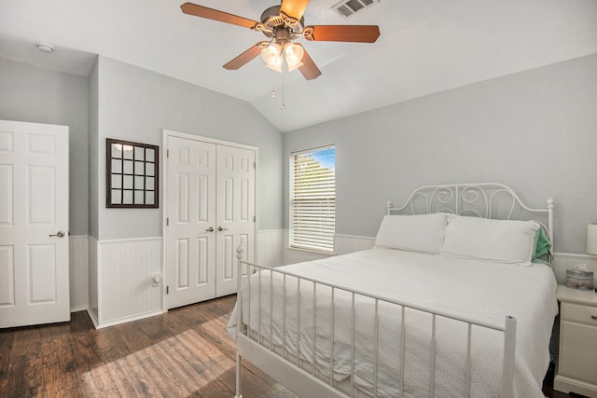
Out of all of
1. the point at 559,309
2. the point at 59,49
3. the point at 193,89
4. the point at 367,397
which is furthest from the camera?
the point at 193,89

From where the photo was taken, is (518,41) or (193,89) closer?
(518,41)

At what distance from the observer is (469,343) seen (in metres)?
0.93

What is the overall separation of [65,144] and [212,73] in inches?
67.2

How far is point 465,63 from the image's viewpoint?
8.52 feet

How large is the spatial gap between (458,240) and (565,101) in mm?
1392

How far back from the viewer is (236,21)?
5.67ft

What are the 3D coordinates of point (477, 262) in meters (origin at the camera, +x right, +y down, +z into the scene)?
(1.40, 0.50, 2.23)

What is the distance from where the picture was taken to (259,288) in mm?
1756

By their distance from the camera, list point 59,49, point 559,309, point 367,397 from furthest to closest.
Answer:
point 59,49 > point 559,309 > point 367,397

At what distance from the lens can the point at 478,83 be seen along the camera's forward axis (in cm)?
270

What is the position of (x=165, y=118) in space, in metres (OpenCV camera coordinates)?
(-1.56, -0.94, 3.33)

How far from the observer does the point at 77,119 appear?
329 cm

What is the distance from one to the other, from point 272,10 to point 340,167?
238 centimetres

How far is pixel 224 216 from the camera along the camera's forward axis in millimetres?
3830

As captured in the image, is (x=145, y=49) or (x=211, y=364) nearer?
(x=211, y=364)

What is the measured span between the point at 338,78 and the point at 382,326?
2.82m

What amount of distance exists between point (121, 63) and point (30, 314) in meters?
2.70

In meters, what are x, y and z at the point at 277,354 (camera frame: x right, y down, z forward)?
(-0.12, 0.88, 1.62)

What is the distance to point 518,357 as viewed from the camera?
3.06ft

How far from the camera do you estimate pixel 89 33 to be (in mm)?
2506

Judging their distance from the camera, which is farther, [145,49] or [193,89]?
[193,89]

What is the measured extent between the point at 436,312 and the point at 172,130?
330cm
